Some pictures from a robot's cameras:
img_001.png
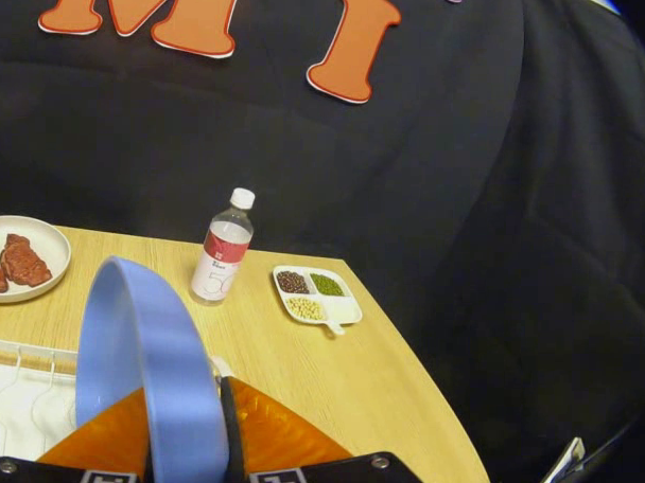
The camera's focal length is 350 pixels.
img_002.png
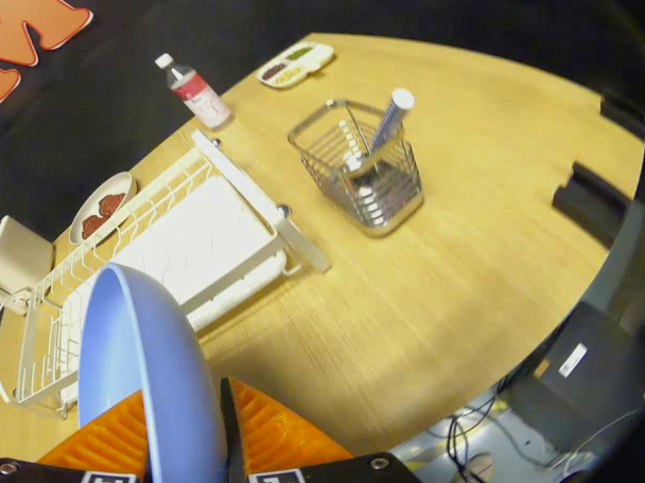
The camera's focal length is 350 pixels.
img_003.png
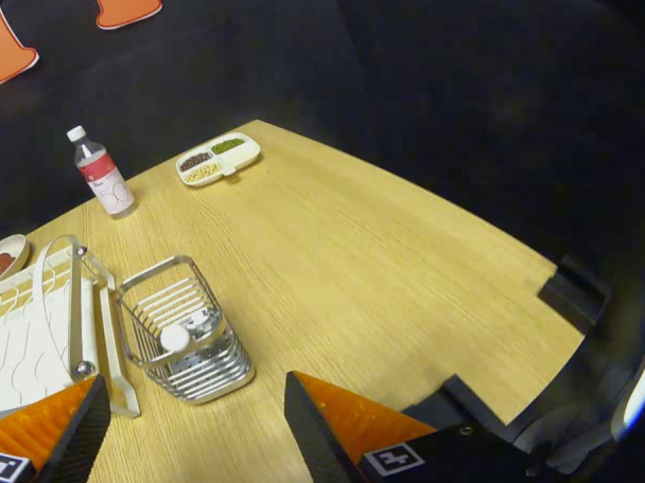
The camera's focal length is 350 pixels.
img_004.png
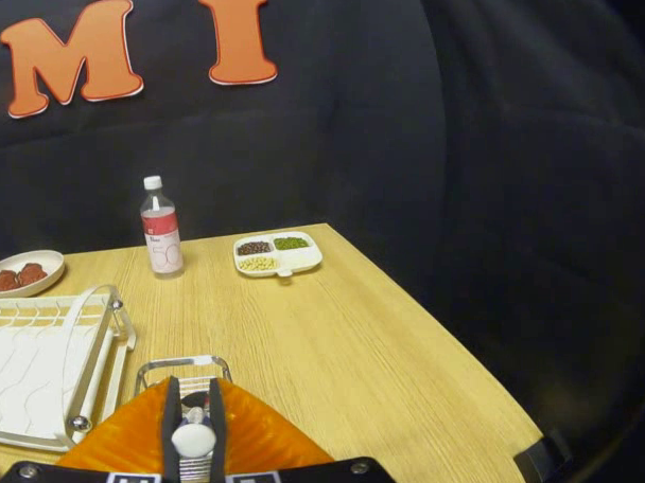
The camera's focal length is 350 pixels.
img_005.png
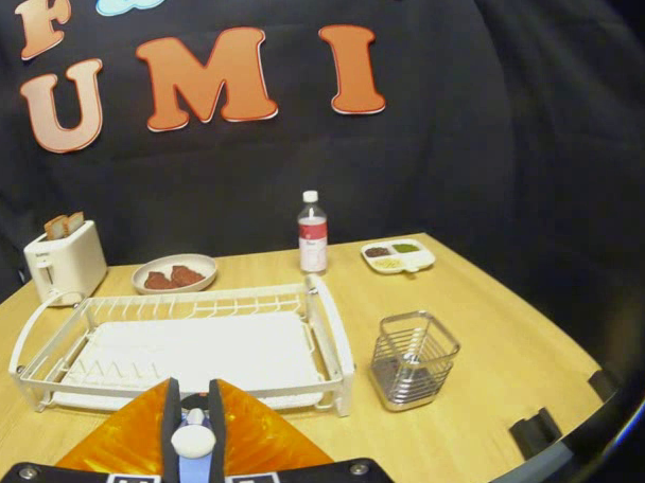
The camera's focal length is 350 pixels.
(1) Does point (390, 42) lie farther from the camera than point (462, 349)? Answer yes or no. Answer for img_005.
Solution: yes
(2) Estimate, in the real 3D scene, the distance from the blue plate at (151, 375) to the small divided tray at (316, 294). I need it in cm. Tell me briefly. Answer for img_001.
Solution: Just about 47.3 centimetres.
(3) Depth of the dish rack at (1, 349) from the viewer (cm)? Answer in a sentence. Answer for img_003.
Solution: It's roughly 27.7 centimetres from the lens.
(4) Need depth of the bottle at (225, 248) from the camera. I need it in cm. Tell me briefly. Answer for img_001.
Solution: 39.7 centimetres.
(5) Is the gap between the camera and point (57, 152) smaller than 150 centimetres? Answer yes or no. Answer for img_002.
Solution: yes
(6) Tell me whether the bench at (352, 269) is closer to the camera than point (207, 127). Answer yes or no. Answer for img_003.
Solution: yes
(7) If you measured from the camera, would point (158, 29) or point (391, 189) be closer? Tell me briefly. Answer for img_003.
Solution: Should be point (391, 189).
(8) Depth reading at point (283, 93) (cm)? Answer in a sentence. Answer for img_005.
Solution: Point (283, 93) sits about 79.5 centimetres away.
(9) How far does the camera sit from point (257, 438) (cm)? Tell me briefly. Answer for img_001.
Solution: About 9.0 centimetres.
